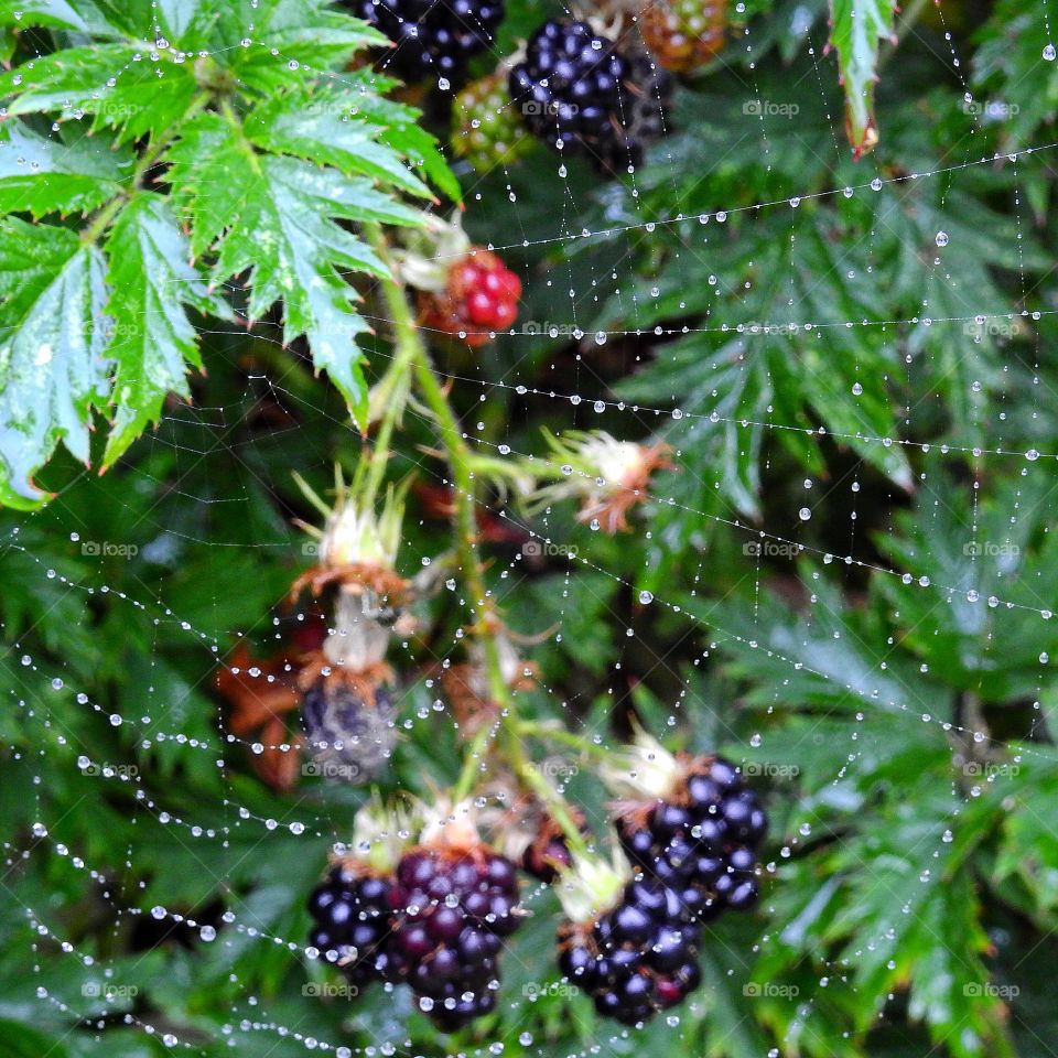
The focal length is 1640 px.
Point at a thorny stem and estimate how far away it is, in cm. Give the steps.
Location: (465, 551)
Opposite edges: (373, 225), (575, 851)
Size in the image = √((575 − 373)² + (851 − 225)²) = 658 px
Actual size ≈ 8.9 cm
Depth = focal length × actual size ÷ size in the image = 1640 × 8.9 ÷ 658 = 22.2 cm
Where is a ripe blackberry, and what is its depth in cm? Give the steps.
Location: (451, 929)
Opposite edges: (444, 1028), (457, 850)
Size in the image = √((457 − 444)² + (1028 − 850)²) = 178 px
Actual size ≈ 2.4 cm
Depth = focal length × actual size ÷ size in the image = 1640 × 2.4 ÷ 178 = 22.1 cm
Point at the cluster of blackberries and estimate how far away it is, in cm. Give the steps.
Location: (669, 894)
Opposite edges: (601, 1013), (737, 770)
Size in the image = √((737 − 601)² + (1013 − 770)²) = 278 px
Actual size ≈ 3.9 cm
Depth = focal length × actual size ÷ size in the image = 1640 × 3.9 ÷ 278 = 23.0 cm
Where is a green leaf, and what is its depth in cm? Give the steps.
Location: (283, 239)
Opposite edges: (195, 120), (365, 400)
Size in the image = √((365 − 195)² + (400 − 120)²) = 328 px
Actual size ≈ 3.8 cm
Depth = focal length × actual size ÷ size in the image = 1640 × 3.8 ÷ 328 = 19.0 cm
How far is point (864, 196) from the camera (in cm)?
27.0
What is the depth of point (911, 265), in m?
0.270
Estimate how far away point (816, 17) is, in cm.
25.6
